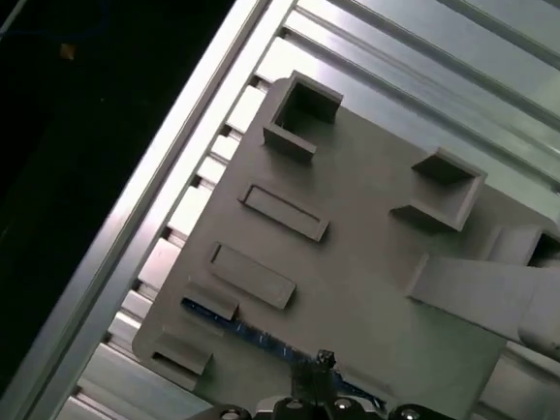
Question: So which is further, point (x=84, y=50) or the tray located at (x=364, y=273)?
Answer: point (x=84, y=50)

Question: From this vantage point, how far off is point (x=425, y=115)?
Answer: 10.4 in

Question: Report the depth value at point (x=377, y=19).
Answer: 10.6 in

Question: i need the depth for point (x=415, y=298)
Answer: 9.3 in

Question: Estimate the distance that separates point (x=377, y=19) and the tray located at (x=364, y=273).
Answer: 7.0 in

